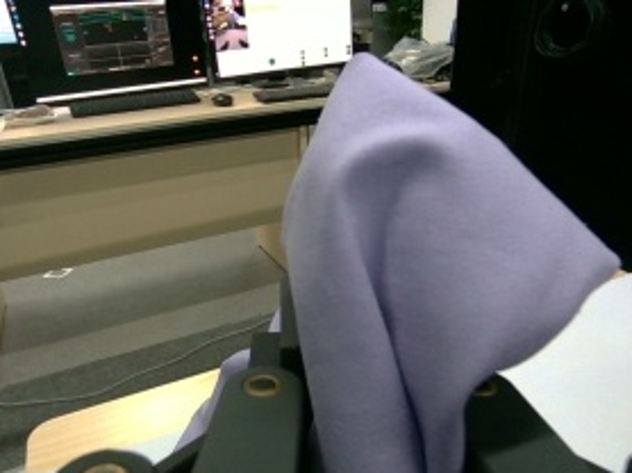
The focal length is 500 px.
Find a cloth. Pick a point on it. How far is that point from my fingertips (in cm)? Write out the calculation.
Where the fingertips would meet: pixel (338, 306), depth ≈ 11.4 cm
Cloth: pixel (419, 296), depth ≈ 6.7 cm
Forward = object depth - fingertip depth = 6.7 - 11.4 = -4.7 cm
Right of the fingertips ≈ 0.7 cm
Down from the fingertips ≈ -0.4 cm
Straight-line distance = sqrt(forward^2 + right^2 + down^2) = sqrt((-4.7)^2 + 0.7^2 + (-0.4)^2) = 4.8 cm
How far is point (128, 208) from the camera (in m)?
1.59
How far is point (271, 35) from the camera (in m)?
1.93
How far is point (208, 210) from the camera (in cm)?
171.2
